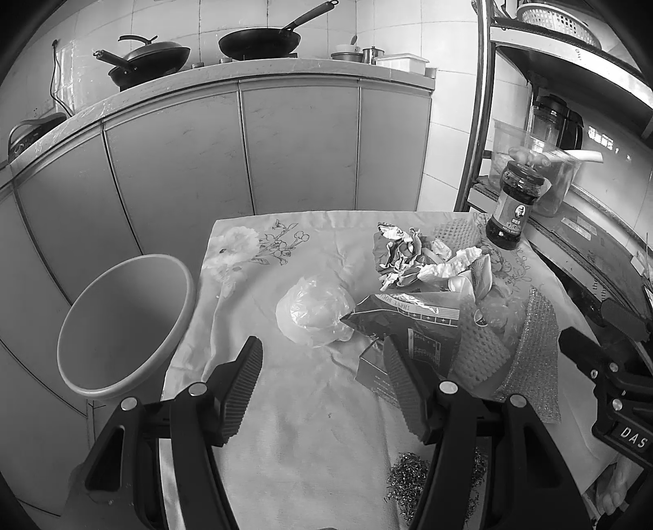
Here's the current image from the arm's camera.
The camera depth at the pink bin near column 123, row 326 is 12 inches.
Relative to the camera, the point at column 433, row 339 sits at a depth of 6 inches.
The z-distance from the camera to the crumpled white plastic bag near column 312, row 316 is 7 inches.
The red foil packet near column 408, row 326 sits 6 inches from the camera.
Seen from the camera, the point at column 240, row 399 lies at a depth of 3 inches.
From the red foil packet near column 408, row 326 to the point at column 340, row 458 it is 4 inches.
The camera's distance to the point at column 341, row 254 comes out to 12 inches.
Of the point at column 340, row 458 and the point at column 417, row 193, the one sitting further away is the point at column 417, row 193.
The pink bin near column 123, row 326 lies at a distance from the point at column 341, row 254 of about 14 inches.
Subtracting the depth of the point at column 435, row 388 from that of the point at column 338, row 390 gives 4 inches.
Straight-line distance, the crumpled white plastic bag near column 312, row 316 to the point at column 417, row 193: 43 inches.
